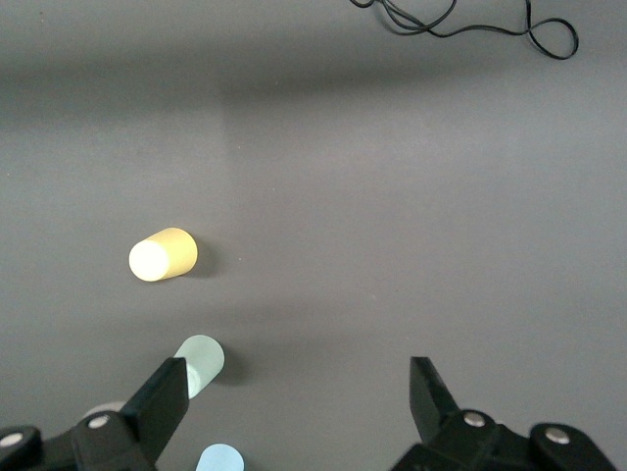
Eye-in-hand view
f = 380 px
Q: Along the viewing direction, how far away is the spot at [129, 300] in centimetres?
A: 61.3
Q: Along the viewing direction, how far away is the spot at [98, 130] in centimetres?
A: 58.2
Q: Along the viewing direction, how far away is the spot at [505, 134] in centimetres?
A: 55.8
